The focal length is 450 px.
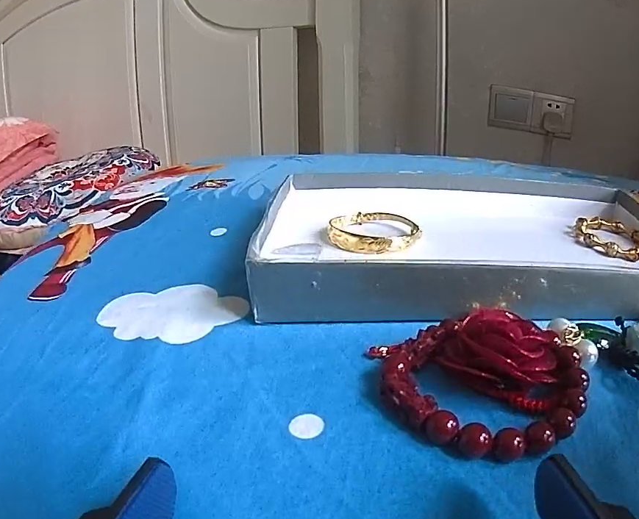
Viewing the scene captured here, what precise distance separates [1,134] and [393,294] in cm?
114.9

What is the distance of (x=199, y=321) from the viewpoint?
223mm

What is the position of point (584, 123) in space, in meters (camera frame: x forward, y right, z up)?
(0.779, 0.520, 0.299)

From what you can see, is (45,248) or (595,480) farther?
(45,248)

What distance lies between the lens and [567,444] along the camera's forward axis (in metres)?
0.134

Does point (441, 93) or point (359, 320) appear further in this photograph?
point (441, 93)

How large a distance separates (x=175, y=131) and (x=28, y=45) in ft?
2.015

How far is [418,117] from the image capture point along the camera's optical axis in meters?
0.882

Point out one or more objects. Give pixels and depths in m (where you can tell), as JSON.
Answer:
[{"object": "patterned pillow", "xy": [64, 192], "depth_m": 0.643}, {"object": "headboard", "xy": [123, 53], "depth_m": 0.949}, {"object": "gold bamboo-style bangle", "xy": [615, 237]}, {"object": "plain gold bangle", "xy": [374, 231]}, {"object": "grey tray", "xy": [490, 295], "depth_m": 0.202}, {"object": "wall socket", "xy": [531, 112], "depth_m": 0.808}]

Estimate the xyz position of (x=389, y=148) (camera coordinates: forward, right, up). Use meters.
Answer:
(0.921, 0.141, 0.233)

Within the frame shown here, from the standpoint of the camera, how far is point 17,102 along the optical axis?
3.570 feet

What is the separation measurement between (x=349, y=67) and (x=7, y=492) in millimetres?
860

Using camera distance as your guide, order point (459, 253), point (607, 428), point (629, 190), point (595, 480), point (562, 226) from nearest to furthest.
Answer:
point (595, 480)
point (607, 428)
point (459, 253)
point (562, 226)
point (629, 190)

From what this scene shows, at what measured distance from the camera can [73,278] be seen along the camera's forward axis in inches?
11.27

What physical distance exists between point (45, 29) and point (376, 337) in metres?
1.304

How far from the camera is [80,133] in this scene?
1064mm

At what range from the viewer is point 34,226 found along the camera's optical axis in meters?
0.620

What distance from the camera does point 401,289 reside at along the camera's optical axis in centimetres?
20.4
